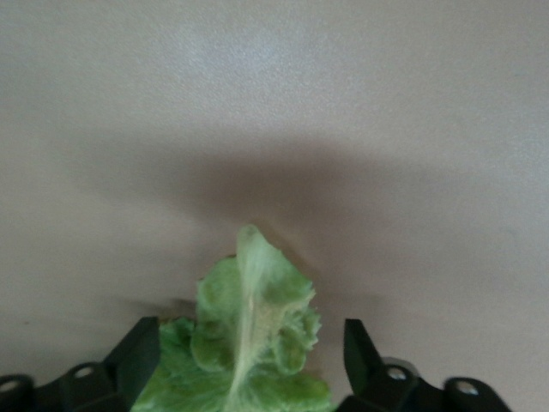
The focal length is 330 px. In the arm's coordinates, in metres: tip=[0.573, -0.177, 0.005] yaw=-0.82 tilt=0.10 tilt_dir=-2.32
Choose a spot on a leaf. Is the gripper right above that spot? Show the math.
Leaf: pixel (254, 344)
Going straight down, the gripper lands at: (254, 328)
Offset right in the image: about 0.000 m
Offset up in the image: about 0.000 m
Image right, in the arm's axes = (cos(yaw), sin(yaw)) = (cos(-0.82), sin(-0.82)) = (0.682, -0.731)
Image up, in the arm's axes = (-sin(yaw), cos(yaw)) = (0.731, 0.682)
Move = offset right * image right + offset up * image up = 0.000 * (0.682, -0.731) + 0.000 * (0.731, 0.682) = (0.000, 0.000) m
Goal = tip + move = (0.573, -0.177) + (0.000, 0.000) = (0.573, -0.177) m
Length of the move = sqrt(0.000^2 + 0.000^2) = 0.000 m
Lined up (within 0.02 m)? 0.000 < 0.02, so yes
